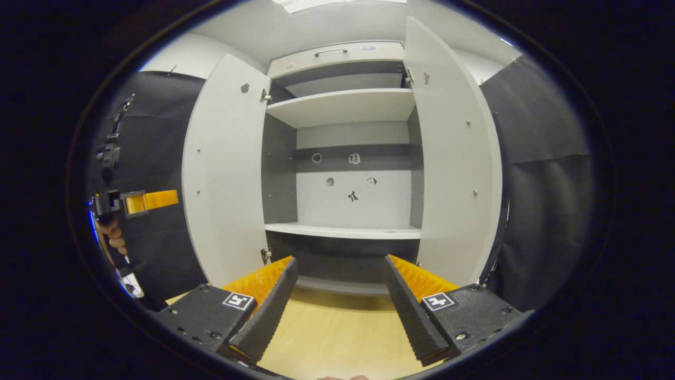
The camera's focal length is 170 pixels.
In this photo, of the point at column 385, row 153 and the point at column 342, row 101, the one closer to the camera is the point at column 342, row 101.
In this photo, of the point at column 369, row 110 and the point at column 209, row 140, the one closer to the camera is the point at column 209, row 140.
In this photo, of the point at column 299, row 135 and the point at column 205, row 142, the one closer to the camera is the point at column 205, row 142.
The point at column 254, row 256 appears at a camera distance of 44 centimetres.
The point at column 369, row 110 lies at a distance from the point at column 254, row 256 of about 66 centimetres.
